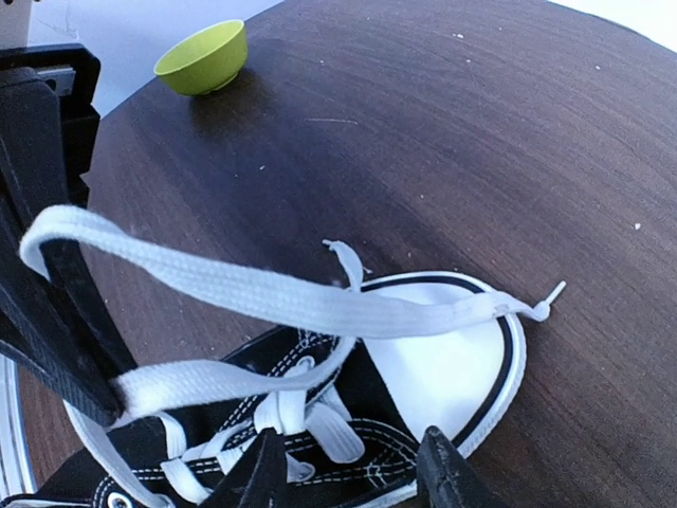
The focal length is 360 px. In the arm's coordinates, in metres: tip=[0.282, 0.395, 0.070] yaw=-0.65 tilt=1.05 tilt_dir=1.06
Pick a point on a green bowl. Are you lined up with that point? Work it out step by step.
Green bowl: at (201, 58)
Spot straight below the gripper: (358, 446)
Error right in the image ~ -0.139 m
Error up in the image ~ 0.317 m
Image right, in the arm's axes = (cos(yaw), sin(yaw)) = (cos(-0.65), sin(-0.65)) = (0.796, -0.605)
Image up, in the arm's axes = (-sin(yaw), cos(yaw)) = (0.605, 0.796)
Move = error right * image right + error up * image up = -0.139 * (0.796, -0.605) + 0.317 * (0.605, 0.796) = (0.081, 0.336) m
New position = tip + move = (0.282, 0.395) + (0.081, 0.336) = (0.363, 0.731) m
Distance to move = sqrt(0.081**2 + 0.336**2) = 0.346 m
Lined up (within 0.02 m)? 0.346 >= 0.02, so no
